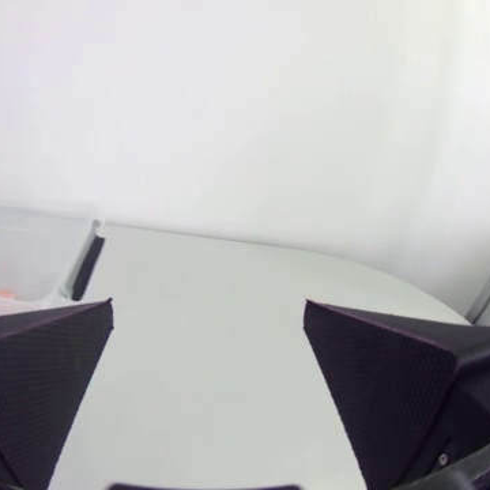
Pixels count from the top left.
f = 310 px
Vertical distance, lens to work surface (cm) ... 34.8
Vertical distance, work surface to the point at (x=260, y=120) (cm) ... 25.4
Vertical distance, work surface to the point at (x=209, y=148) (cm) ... 18.8
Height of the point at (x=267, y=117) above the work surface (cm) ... 26.2
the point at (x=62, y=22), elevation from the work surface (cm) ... 43.4
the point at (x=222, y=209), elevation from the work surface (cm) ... 6.2
